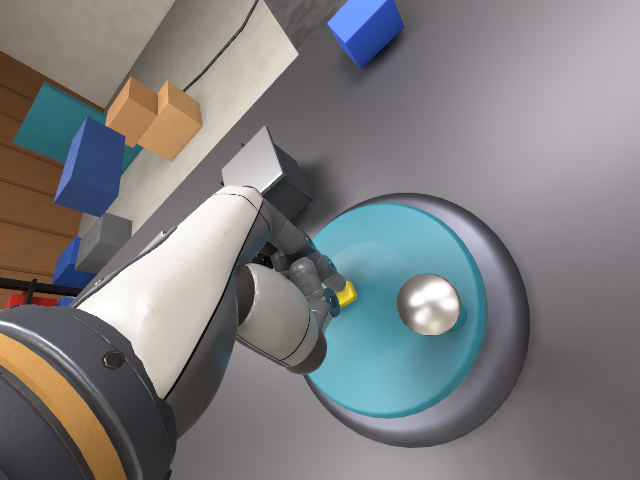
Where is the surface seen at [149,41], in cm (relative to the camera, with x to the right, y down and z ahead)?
(-355.1, -413.4, 577.6)

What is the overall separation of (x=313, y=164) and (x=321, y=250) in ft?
0.439

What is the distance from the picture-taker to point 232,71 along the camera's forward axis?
275.6 centimetres

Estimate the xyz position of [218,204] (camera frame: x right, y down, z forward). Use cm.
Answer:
(-4.2, -1.5, 11.6)

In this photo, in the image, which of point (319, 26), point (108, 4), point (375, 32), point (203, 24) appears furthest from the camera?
point (108, 4)

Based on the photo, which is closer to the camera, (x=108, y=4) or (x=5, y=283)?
(x=5, y=283)

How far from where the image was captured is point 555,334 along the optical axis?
15.9 cm

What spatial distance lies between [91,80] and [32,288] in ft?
19.859

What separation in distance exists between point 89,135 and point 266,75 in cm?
135.9

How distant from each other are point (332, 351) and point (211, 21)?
4790 millimetres

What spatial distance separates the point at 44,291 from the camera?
7.650ft

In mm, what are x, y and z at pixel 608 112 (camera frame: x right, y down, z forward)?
(182, -81, 175)

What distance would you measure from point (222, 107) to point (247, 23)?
3.475 ft

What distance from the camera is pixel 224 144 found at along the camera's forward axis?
1.545ft

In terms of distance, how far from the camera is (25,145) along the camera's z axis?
3.282 m

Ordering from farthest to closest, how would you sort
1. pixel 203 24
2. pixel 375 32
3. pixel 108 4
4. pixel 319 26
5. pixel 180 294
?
1. pixel 108 4
2. pixel 203 24
3. pixel 319 26
4. pixel 375 32
5. pixel 180 294

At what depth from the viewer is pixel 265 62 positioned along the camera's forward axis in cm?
239.5

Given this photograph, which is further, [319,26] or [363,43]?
[319,26]

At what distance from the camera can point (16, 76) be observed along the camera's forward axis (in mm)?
5163

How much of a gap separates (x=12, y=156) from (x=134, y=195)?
2802 millimetres

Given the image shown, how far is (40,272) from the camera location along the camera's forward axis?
12.220 feet

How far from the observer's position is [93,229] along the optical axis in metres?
2.940
